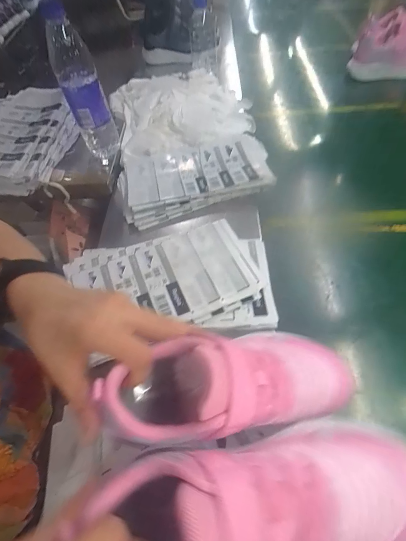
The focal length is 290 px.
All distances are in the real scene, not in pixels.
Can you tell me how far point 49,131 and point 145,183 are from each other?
0.634 ft

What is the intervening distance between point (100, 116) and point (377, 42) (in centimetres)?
72.2

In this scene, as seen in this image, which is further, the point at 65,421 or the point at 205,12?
the point at 205,12

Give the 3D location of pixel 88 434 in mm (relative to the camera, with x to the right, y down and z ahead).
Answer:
(-124, 177, 314)

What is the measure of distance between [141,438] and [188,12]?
1.130m

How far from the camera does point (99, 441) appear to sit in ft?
1.019

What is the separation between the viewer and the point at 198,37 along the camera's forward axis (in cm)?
75.3

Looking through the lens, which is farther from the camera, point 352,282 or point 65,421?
point 352,282

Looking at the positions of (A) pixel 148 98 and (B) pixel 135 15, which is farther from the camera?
(B) pixel 135 15

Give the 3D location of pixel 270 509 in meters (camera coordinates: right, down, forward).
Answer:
(0.037, 0.132, 0.161)

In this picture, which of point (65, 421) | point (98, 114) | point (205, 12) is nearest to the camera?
point (65, 421)

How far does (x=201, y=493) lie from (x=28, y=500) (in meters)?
0.194

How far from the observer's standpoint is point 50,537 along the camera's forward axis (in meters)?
0.164

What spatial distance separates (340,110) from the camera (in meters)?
0.739

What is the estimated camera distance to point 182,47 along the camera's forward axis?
78.7cm

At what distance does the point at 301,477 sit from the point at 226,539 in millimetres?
56

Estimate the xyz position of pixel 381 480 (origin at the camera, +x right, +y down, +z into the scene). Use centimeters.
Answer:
(11.1, 13.1, 18.4)

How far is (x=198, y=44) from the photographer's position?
2.518 feet

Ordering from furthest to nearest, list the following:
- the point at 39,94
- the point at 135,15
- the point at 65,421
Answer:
the point at 135,15 → the point at 39,94 → the point at 65,421

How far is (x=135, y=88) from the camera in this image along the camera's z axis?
2.226ft

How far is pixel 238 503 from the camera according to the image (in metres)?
0.157

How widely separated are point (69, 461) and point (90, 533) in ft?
0.546

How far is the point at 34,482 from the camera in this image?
263 mm
